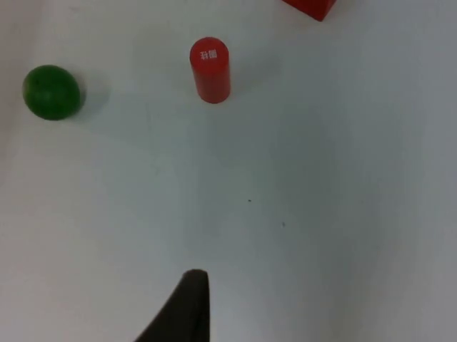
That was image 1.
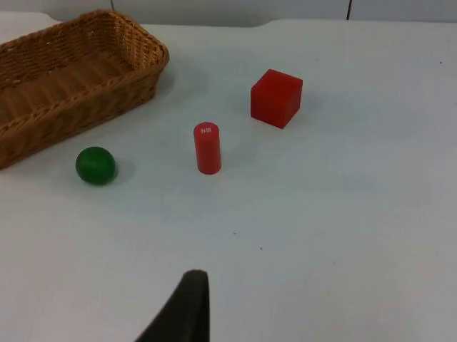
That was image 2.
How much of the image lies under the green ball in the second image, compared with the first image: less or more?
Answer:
less
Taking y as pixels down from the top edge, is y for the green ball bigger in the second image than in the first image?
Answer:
yes
